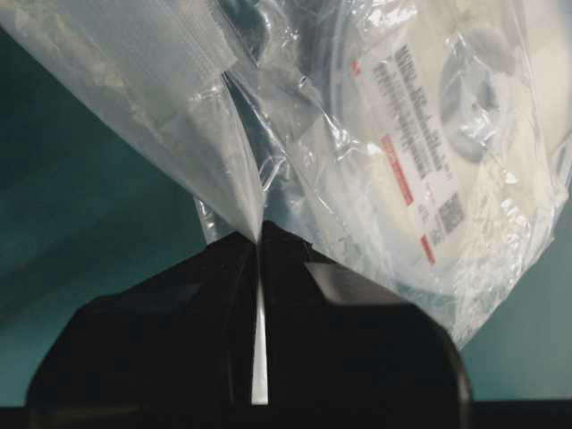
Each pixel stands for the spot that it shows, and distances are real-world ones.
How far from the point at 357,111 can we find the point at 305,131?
0.071 feet

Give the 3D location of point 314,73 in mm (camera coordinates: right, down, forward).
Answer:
(13, -46, 192)

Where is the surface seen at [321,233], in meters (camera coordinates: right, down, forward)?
(0.016, 0.008, 0.197)

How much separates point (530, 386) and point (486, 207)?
0.420ft

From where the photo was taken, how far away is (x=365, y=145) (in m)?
0.205

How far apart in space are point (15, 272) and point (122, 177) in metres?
0.038

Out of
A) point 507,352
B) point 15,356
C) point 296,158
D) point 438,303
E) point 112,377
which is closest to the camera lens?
point 112,377

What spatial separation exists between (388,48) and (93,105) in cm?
10.4

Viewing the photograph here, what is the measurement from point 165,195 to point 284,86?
0.176 ft

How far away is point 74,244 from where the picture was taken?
15.7 cm

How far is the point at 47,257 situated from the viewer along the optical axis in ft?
0.502

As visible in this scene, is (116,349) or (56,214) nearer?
(116,349)

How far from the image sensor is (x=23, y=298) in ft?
0.494

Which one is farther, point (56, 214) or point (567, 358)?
point (567, 358)

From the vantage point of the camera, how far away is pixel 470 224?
256 mm

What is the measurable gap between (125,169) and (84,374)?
0.366ft

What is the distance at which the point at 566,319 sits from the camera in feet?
1.122

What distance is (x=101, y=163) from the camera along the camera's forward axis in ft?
0.520

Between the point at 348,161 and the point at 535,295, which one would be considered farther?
the point at 535,295

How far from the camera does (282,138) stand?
0.613 ft

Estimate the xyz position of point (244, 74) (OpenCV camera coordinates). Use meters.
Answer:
(-0.010, -0.043, 0.179)

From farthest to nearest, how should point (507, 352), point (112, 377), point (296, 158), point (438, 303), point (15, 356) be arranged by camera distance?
point (507, 352)
point (438, 303)
point (296, 158)
point (15, 356)
point (112, 377)

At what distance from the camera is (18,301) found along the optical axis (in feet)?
0.492
